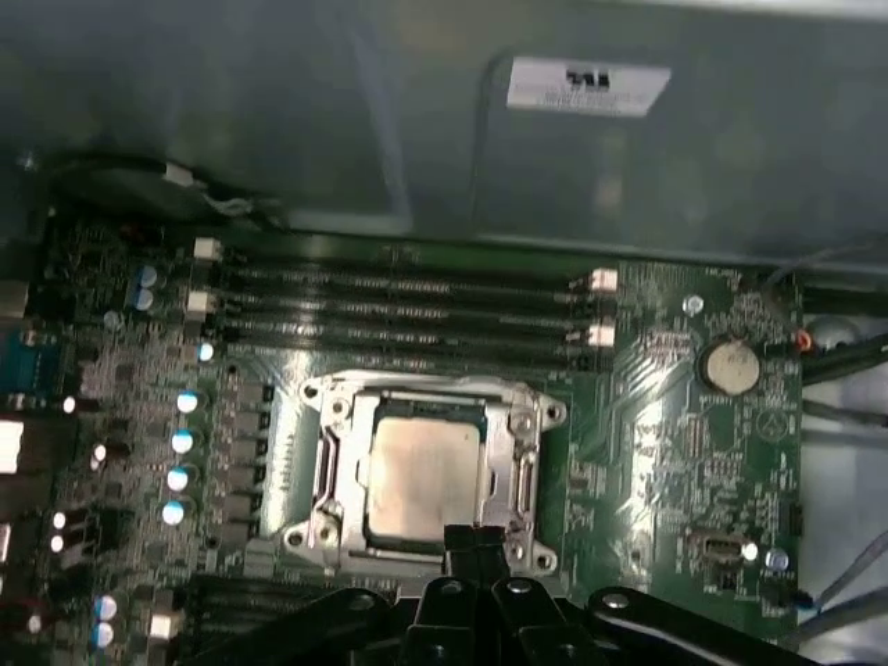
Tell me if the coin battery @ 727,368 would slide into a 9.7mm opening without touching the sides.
no
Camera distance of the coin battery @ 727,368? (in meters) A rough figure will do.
The depth is 0.21m.
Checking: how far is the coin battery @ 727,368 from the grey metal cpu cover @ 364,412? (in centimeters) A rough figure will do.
Roughly 14cm in a straight line.
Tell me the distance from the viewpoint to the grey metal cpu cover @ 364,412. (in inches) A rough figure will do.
Looks like 8in.
